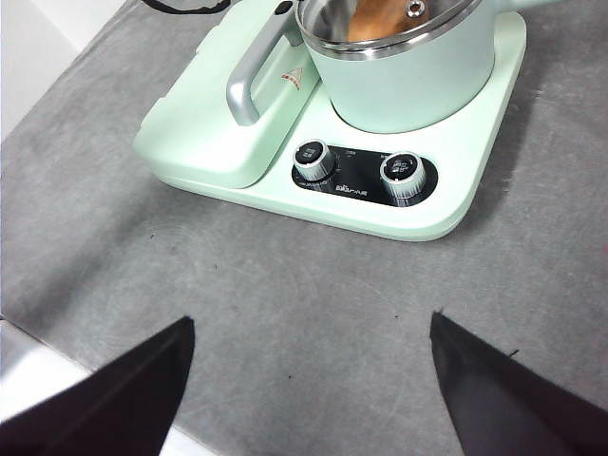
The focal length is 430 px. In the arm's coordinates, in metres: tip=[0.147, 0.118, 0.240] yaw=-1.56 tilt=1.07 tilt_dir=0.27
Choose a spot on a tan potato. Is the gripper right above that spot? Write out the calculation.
Tan potato: pixel (376, 18)
Where the gripper would land: (448, 455)
Offset right in the image: about 0.022 m, after correcting for the viewing angle (in raw pixels, the point is left of the landing spot)
Offset up in the image: about 0.281 m
Image right, in the arm's axes = (cos(yaw), sin(yaw)) = (cos(-1.56), sin(-1.56)) = (0.011, -1.000)
Image up, in the arm's axes = (-sin(yaw), cos(yaw)) = (1.000, 0.011)
Move = offset right * image right + offset up * image up = 0.022 * (0.011, -1.000) + 0.281 * (1.000, 0.011) = (0.281, -0.019) m
Target = tip + move = (0.147, 0.118) + (0.281, -0.019) = (0.428, 0.099) m
Distance to move = sqrt(0.281^2 + (-0.019)^2) = 0.282 m
Lined up (within 0.02 m)? 0.282 >= 0.02, so no
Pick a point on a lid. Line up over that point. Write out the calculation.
Lid: pixel (191, 140)
Where the gripper would land: (448, 455)
Offset right in the image: about -0.184 m
Offset up in the image: about 0.276 m
Image right, in the arm's axes = (cos(yaw), sin(yaw)) = (cos(-1.56), sin(-1.56)) = (0.011, -1.000)
Image up, in the arm's axes = (-sin(yaw), cos(yaw)) = (1.000, 0.011)
Move = offset right * image right + offset up * image up = -0.184 * (0.011, -1.000) + 0.276 * (1.000, 0.011) = (0.274, 0.187) m
Target = tip + move = (0.147, 0.118) + (0.274, 0.187) = (0.421, 0.305) m
Distance to move = sqrt(0.274^2 + 0.187^2) = 0.332 m
Lined up already (within 0.02 m)? 0.332 >= 0.02, so no
